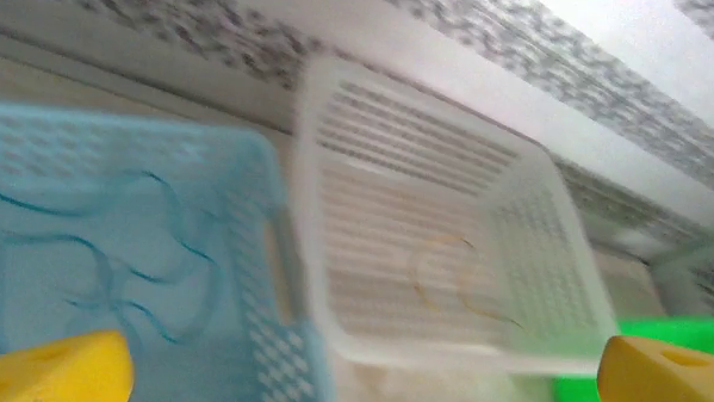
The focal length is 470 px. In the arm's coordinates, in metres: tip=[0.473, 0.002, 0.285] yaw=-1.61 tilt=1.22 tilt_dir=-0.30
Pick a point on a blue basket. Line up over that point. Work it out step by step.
Blue basket: at (273, 373)
Where the gripper would land: below the image
Error right in the image ≈ 0.085 m
Error up in the image ≈ 0.070 m
Image right, in the arm's axes = (cos(yaw), sin(yaw)) = (cos(-1.61), sin(-1.61)) = (-0.039, -0.999)
Image up, in the arm's axes = (-sin(yaw), cos(yaw)) = (0.999, -0.039)
Move = error right * image right + error up * image up = 0.085 * (-0.039, -0.999) + 0.070 * (0.999, -0.039) = (0.067, -0.088) m
Goal = tip + move = (0.473, 0.002) + (0.067, -0.088) = (0.540, -0.086) m
Distance to move = sqrt(0.067^2 + (-0.088)^2) = 0.111 m
Lined up before moving (within 0.02 m)? 0.111 >= 0.02, so no
